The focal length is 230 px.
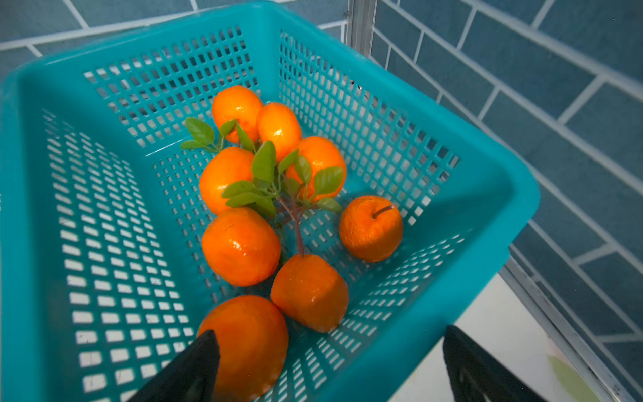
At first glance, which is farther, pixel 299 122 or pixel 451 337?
pixel 299 122

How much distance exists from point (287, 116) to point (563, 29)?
0.235 meters

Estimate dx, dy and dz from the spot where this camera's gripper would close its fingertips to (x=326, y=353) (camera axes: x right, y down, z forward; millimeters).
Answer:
(1, 29, 37)

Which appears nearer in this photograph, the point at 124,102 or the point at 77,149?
the point at 77,149

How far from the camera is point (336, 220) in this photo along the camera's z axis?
0.790 feet

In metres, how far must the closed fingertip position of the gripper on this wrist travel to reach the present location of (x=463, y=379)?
0.052

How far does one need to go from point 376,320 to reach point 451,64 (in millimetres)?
289

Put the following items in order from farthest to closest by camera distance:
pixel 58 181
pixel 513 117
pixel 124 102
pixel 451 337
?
1. pixel 124 102
2. pixel 513 117
3. pixel 58 181
4. pixel 451 337

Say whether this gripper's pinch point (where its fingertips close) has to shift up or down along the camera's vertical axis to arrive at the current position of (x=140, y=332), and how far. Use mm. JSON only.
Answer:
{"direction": "down", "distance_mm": 23}

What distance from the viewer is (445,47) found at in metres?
0.270

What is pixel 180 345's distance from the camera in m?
0.163

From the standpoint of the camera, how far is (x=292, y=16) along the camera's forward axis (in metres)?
0.247

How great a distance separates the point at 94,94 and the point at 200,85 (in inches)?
3.97

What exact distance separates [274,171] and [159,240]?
0.128 metres

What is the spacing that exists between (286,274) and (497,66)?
0.272m

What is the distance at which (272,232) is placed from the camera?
0.188m

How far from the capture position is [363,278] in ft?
0.687

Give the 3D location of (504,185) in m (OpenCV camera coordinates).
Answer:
(0.114, -0.013, 0.142)

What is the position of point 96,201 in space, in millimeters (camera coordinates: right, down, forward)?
(-180, -4, 179)

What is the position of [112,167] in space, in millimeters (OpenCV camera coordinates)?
(-213, -37, 228)

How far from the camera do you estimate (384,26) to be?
35.3cm

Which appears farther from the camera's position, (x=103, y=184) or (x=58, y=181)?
(x=103, y=184)

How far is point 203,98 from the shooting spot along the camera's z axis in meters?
0.289

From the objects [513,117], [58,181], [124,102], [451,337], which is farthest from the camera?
[124,102]

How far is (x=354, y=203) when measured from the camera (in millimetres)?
202

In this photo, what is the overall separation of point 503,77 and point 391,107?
5.02 inches

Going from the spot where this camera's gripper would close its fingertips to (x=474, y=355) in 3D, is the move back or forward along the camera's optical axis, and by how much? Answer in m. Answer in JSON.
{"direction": "back", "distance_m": 0.021}
